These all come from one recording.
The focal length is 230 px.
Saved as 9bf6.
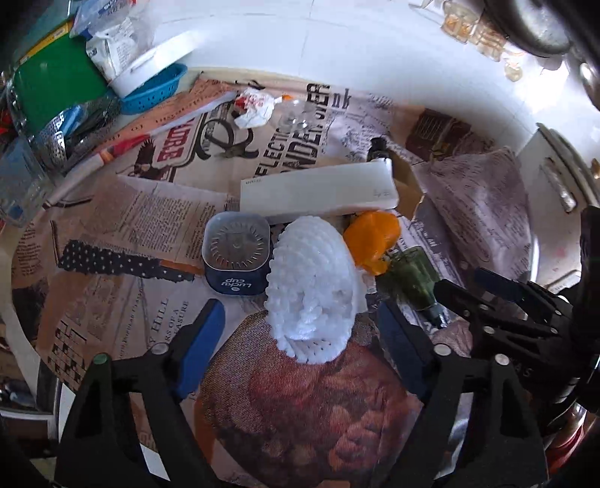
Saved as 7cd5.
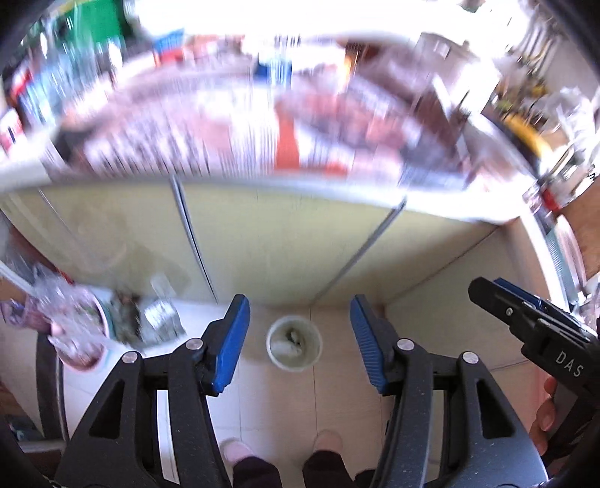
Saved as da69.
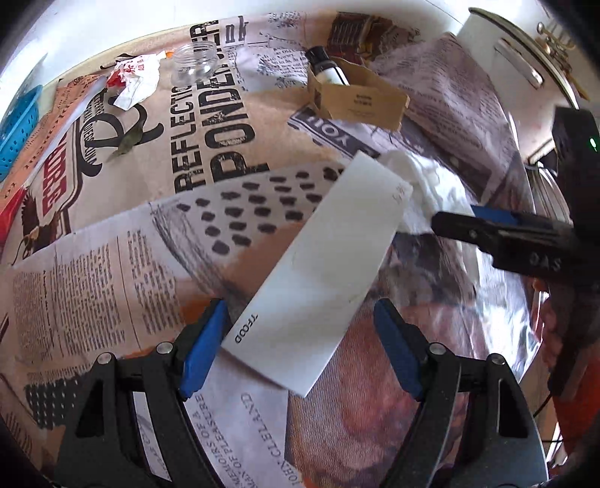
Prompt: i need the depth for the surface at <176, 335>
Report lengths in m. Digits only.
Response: 0.102

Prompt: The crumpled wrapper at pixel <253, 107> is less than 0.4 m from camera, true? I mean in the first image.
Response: yes

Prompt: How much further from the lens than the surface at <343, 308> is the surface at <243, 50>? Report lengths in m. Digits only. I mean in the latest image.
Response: 0.110

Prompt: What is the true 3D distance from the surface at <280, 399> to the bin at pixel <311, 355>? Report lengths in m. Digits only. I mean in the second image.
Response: 0.227

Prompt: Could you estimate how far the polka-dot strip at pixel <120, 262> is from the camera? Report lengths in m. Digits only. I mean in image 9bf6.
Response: 0.180

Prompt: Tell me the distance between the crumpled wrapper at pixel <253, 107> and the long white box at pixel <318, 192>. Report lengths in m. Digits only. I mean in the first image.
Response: 0.180

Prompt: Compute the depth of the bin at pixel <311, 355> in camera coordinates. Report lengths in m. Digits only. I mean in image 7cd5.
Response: 0.699

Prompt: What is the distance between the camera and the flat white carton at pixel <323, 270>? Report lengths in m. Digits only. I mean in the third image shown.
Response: 0.112

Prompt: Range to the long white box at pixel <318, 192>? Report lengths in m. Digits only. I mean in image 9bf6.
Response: 0.210

